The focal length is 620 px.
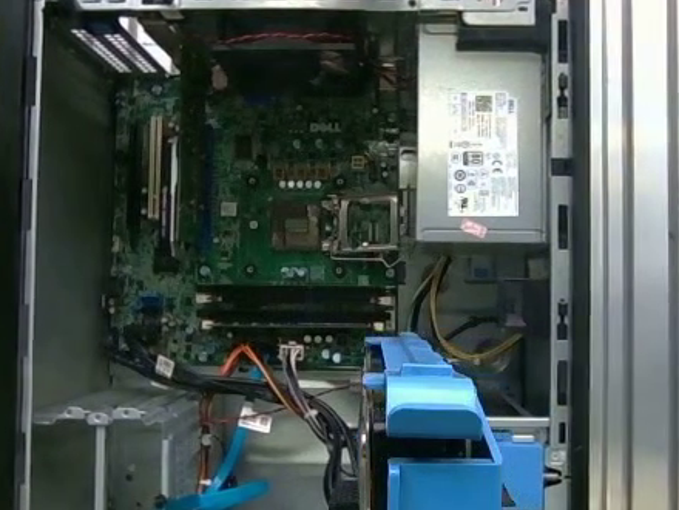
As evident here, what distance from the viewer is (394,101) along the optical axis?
1.706 feet

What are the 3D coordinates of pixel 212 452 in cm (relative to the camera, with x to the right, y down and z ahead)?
(-9.7, 15.1, 47.0)

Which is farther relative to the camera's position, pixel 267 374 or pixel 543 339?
pixel 267 374

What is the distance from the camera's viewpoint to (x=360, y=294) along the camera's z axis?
505 mm

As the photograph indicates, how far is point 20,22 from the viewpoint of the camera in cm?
38.2

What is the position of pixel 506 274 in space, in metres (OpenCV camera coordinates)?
(0.142, 0.016, 0.513)

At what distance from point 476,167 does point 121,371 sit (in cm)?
34.8

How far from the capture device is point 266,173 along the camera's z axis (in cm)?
52.5

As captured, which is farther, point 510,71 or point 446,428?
point 510,71

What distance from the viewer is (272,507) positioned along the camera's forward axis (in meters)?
0.523

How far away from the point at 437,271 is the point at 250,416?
185 millimetres

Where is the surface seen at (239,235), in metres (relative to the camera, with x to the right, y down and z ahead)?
(-0.083, -0.016, 0.524)

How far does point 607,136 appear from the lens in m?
0.524

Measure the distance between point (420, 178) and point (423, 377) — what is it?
0.854ft

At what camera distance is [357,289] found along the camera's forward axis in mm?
506

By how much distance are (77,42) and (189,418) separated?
28.1 cm

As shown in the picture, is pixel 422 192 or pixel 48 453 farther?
pixel 48 453

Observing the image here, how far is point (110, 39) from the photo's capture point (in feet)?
1.505

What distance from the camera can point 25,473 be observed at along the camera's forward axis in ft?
1.217

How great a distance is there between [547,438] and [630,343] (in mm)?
208

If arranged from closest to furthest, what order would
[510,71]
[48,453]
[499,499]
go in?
[499,499]
[510,71]
[48,453]

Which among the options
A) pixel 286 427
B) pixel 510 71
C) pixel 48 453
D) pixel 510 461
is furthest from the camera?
pixel 286 427

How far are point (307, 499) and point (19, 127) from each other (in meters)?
0.361
